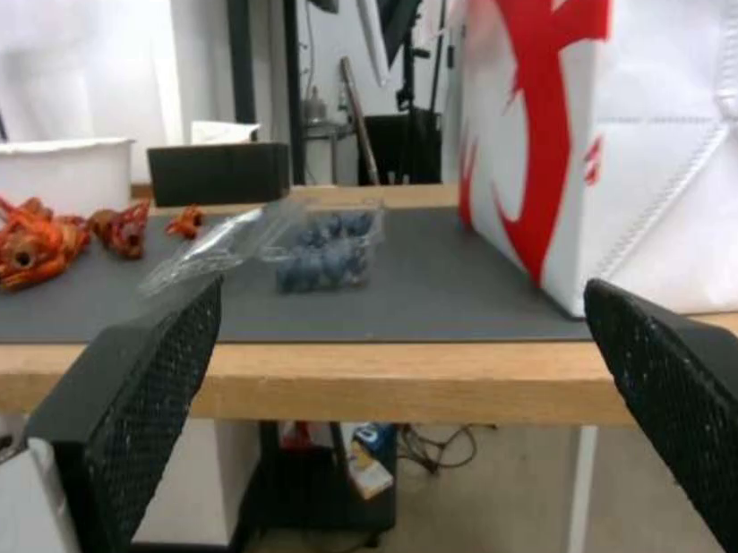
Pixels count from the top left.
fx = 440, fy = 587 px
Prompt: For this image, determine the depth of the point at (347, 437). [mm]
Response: Roughly 1316 mm from the viewpoint.

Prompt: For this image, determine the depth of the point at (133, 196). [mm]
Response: Roughly 888 mm from the viewpoint.

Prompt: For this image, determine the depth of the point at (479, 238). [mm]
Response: Roughly 479 mm from the viewpoint.

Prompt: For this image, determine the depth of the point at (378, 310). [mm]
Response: Roughly 312 mm from the viewpoint.

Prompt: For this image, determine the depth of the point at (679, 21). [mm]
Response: Roughly 251 mm from the viewpoint.

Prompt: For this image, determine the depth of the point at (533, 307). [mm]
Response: Roughly 305 mm from the viewpoint.

